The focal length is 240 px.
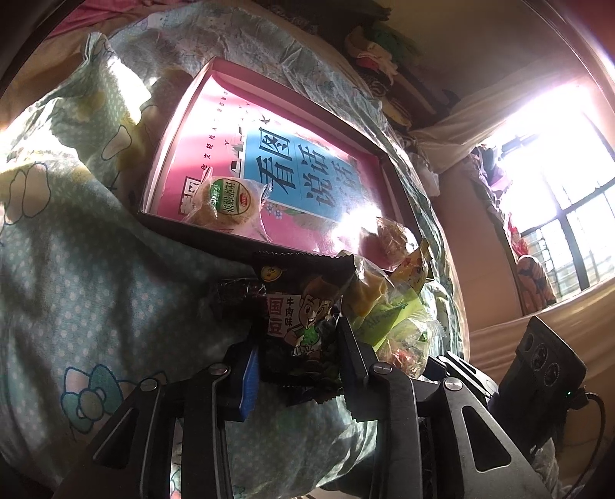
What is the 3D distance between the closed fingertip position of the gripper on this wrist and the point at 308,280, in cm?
3.7

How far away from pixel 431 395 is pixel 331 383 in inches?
2.06

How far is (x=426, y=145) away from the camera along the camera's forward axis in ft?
4.714

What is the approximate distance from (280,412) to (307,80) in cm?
55.7

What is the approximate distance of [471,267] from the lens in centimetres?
131.7

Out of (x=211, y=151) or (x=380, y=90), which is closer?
(x=211, y=151)

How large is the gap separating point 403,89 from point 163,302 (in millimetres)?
1905

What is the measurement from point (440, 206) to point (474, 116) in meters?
0.809

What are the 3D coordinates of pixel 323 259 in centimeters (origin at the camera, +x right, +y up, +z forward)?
(0.9, 0.2, 10.5)

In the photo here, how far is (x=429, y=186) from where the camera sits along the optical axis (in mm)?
1279

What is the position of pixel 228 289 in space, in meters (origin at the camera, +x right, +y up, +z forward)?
(-0.038, -0.014, 0.119)

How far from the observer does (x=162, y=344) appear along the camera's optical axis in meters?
0.100

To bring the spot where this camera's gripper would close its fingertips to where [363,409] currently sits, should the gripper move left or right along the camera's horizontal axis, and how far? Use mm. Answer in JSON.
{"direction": "right", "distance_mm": 20}

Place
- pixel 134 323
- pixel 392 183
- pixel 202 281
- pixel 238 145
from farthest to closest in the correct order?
1. pixel 392 183
2. pixel 238 145
3. pixel 202 281
4. pixel 134 323

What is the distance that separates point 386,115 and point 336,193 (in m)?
1.581

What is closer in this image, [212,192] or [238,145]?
[212,192]

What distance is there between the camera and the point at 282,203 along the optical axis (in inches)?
7.49

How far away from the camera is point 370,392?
7.0 centimetres

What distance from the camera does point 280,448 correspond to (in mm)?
121

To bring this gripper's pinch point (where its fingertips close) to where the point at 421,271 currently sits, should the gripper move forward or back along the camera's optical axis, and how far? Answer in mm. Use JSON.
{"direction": "forward", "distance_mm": 44}

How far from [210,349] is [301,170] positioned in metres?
0.183

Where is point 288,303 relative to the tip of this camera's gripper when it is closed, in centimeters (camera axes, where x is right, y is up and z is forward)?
(-0.6, 1.7, -2.7)

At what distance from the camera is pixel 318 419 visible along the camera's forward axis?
0.145 metres

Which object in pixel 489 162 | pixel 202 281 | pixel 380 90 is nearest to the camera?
pixel 202 281

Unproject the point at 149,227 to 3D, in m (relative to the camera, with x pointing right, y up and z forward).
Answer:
(-0.072, 0.017, 0.094)

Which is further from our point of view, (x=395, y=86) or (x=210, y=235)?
(x=395, y=86)

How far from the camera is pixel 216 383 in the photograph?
0.069m
